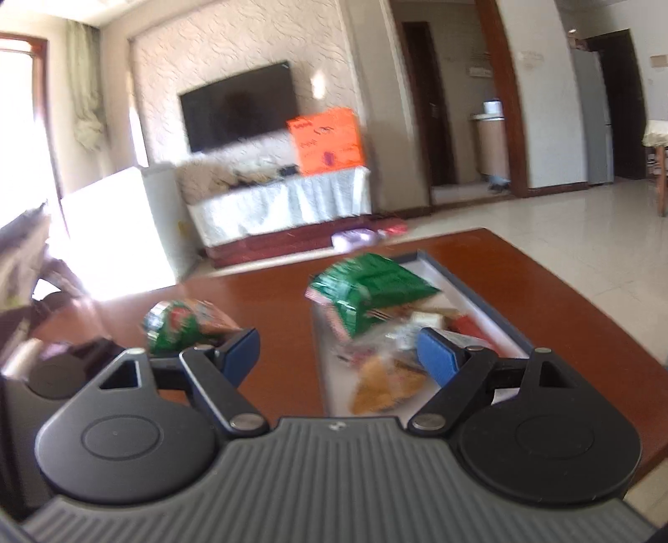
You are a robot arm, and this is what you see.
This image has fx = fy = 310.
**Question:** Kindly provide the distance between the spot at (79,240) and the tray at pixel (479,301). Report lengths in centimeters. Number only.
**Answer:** 262

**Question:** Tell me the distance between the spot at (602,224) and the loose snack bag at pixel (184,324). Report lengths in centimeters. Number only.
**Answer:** 234

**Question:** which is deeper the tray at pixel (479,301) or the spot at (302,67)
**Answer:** spot at (302,67)

